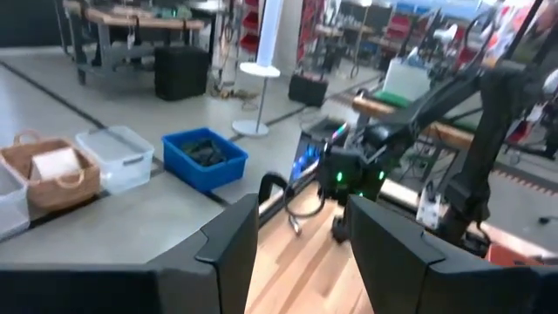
depth reading for point column 411, row 159	2.5 meters
3D dist point column 378, row 230 to point column 202, row 140	2.4 meters
far object point column 378, row 230 vs point column 192, row 132	point column 192, row 132
